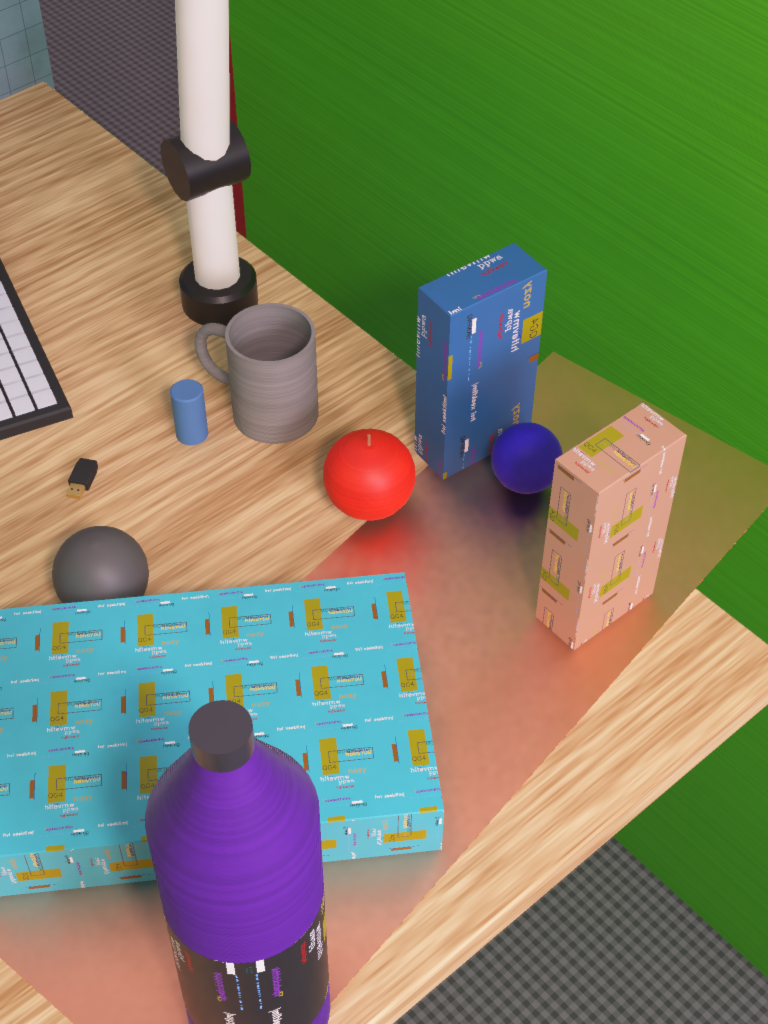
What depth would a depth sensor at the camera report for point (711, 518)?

121.5 centimetres

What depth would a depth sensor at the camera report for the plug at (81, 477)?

123.1 centimetres

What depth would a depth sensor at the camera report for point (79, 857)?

97.3 centimetres

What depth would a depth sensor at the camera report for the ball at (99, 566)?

109.8 centimetres

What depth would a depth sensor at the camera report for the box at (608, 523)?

103.7 centimetres

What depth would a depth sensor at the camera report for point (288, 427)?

125.8 centimetres

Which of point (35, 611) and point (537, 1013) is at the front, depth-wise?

Point (35, 611)

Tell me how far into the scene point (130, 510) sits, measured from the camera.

122.0 centimetres

